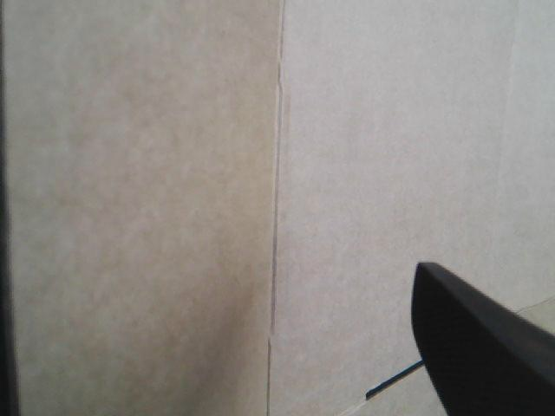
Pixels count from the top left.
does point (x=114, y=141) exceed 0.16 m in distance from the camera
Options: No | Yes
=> No
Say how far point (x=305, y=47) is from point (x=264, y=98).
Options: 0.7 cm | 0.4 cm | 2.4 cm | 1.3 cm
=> 2.4 cm
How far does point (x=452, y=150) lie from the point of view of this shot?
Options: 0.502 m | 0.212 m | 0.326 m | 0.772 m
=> 0.212 m
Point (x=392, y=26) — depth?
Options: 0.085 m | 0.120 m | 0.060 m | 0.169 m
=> 0.169 m
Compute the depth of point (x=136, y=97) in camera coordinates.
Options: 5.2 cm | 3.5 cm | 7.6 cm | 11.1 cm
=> 11.1 cm
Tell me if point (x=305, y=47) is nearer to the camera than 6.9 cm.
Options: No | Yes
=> No
